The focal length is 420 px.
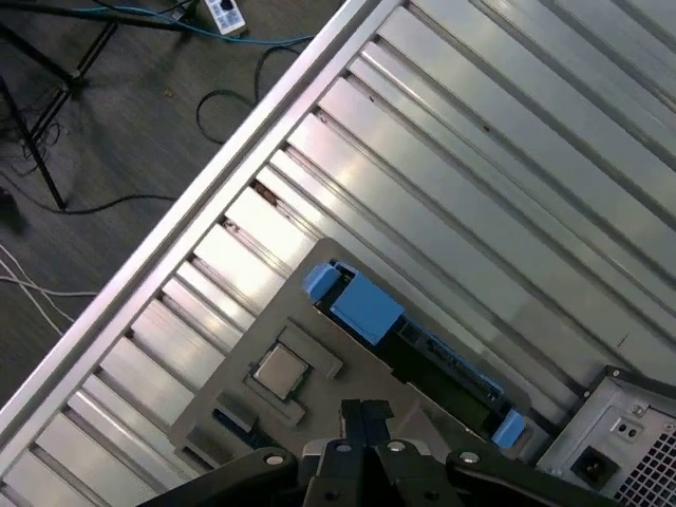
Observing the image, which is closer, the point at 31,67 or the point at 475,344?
the point at 475,344

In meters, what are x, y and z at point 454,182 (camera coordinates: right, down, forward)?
(0.099, -0.063, 0.349)

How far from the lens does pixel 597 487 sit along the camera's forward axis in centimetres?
28.9

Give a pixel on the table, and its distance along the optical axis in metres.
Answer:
(475, 158), 0.350 metres

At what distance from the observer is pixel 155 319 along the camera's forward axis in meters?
0.342

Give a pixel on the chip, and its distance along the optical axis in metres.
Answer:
(279, 372), 0.323 metres

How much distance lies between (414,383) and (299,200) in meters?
0.201

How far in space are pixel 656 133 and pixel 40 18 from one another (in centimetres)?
149.5

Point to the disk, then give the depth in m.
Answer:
(363, 308), 0.185 m

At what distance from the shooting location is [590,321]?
346mm

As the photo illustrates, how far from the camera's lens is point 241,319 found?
0.342 metres

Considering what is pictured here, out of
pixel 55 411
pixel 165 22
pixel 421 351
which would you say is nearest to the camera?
pixel 421 351

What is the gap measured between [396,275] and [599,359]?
0.183m

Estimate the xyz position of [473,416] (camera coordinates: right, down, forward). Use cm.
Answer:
(6.2, 7.1, 18.8)

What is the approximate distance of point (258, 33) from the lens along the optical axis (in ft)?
3.934

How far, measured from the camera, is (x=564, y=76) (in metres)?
0.353

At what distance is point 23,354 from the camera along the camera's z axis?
3.862 ft

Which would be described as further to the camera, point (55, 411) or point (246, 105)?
point (246, 105)

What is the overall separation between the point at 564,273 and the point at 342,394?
0.685 ft

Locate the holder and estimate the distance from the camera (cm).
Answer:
[349,359], 33.2 cm

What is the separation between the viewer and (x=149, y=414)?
341 millimetres
